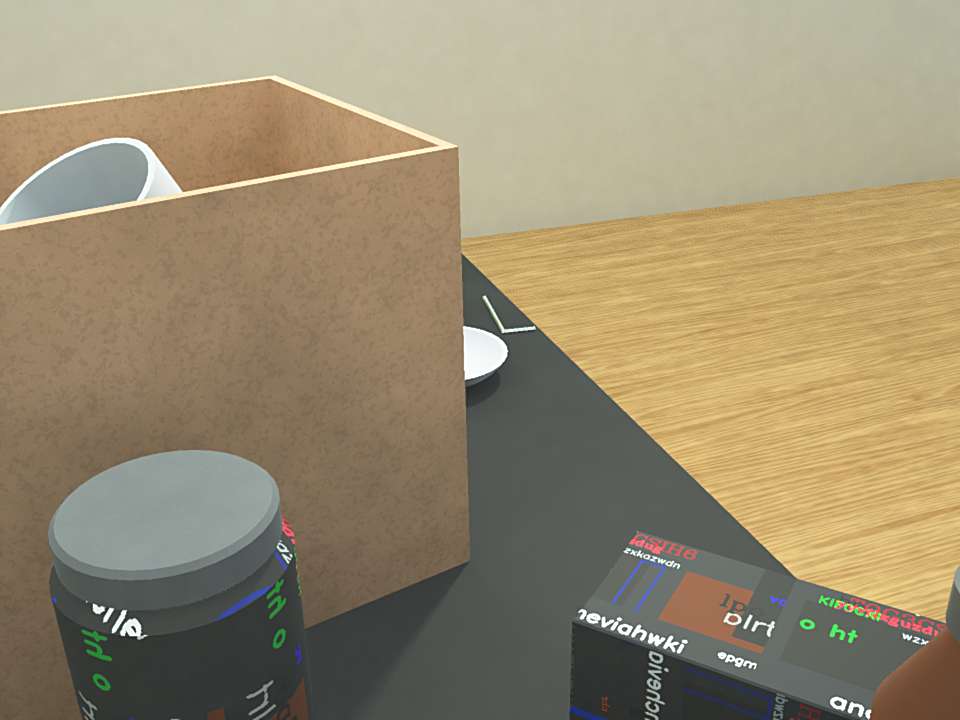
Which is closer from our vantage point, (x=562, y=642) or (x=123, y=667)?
(x=123, y=667)

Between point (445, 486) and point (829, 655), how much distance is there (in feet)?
0.681

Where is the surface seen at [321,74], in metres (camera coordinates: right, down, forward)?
(-0.432, -0.779, 2.829)

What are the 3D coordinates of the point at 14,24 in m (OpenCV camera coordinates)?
(-1.146, -0.826, 2.554)

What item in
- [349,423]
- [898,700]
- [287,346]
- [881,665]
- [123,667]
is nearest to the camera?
[898,700]

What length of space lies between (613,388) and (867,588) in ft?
2.505

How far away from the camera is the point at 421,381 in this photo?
483 millimetres

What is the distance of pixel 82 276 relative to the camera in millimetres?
379

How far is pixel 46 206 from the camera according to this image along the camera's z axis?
1.482 feet

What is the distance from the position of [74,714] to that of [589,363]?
1.985 m

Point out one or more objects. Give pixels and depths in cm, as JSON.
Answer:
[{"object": "hex key", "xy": [500, 325], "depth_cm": 80.6}]

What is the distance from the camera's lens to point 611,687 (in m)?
0.393

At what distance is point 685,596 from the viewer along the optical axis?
0.401 m

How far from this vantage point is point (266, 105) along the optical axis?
59.6 cm

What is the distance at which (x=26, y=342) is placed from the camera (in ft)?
1.235

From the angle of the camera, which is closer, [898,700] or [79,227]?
[898,700]

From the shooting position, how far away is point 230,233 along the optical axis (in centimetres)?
40.4

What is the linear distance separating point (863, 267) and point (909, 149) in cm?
88.6
